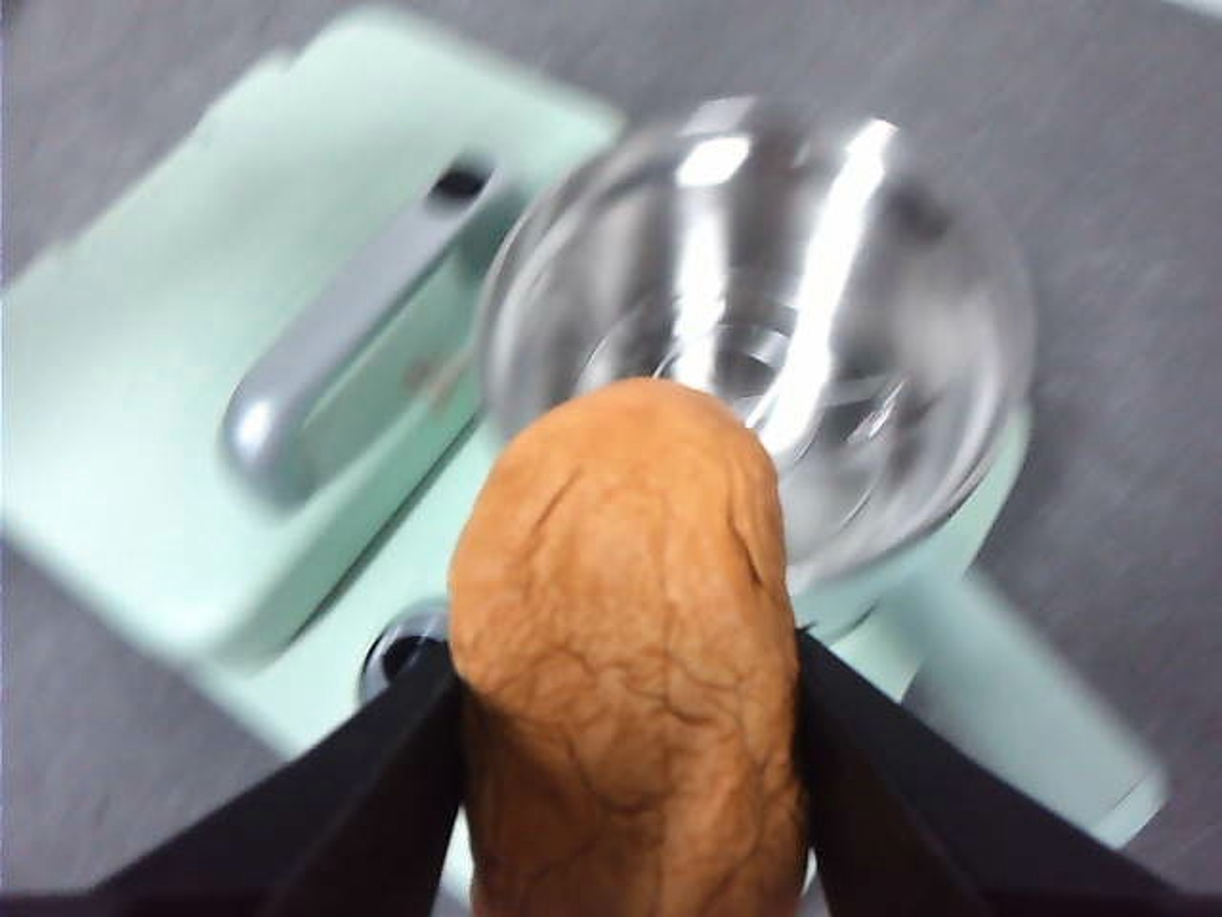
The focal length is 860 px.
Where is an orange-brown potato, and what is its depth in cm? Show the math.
Position in the image: (625, 650)
Opposite edges: (454, 660), (795, 643)
Span in the image = sqrt((795 - 454)**2 + (660 - 643)**2) = 341 px
Real span ~ 4.3 cm
Depth = focal length * real span / span in the image = 860 * 4.3 / 341 = 10.8 cm
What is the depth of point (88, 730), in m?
0.343
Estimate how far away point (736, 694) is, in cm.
10.3
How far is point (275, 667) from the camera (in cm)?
29.6
